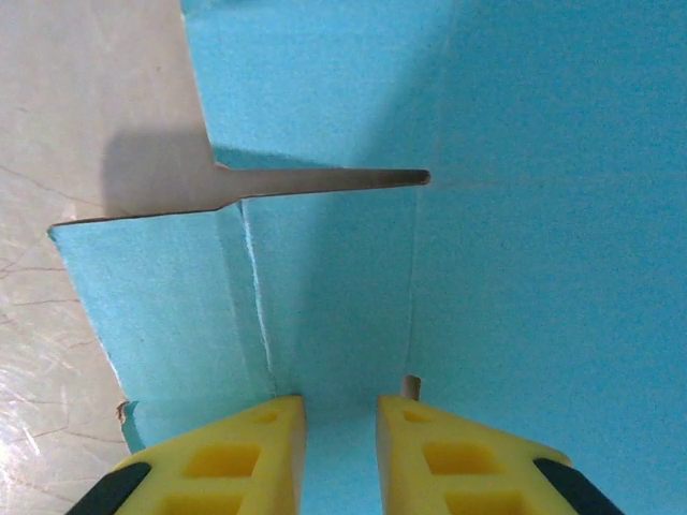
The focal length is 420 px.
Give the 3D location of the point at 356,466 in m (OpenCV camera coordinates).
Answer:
(0.005, 0.049, 0.100)

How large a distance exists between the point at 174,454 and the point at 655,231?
3.64 inches

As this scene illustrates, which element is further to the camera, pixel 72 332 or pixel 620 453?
pixel 620 453

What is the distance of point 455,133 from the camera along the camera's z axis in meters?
0.065

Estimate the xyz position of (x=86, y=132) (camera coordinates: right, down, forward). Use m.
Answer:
(-0.036, -0.018, 0.061)

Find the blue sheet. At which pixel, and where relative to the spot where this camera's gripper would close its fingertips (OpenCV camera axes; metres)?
(515, 215), offset (0.030, -0.043, -0.020)

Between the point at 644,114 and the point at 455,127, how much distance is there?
0.031m

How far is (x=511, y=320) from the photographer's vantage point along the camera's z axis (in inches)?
3.29

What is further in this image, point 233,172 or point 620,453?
point 620,453

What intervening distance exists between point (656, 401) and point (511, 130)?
82 millimetres

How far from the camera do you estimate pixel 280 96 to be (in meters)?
0.060

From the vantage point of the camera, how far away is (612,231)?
76mm

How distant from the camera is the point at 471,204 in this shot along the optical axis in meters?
0.071

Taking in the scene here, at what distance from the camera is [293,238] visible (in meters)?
0.070

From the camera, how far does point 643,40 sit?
62mm

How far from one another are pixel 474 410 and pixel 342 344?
0.124 ft

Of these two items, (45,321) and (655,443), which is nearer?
(45,321)

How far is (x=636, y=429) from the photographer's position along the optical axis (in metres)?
0.106
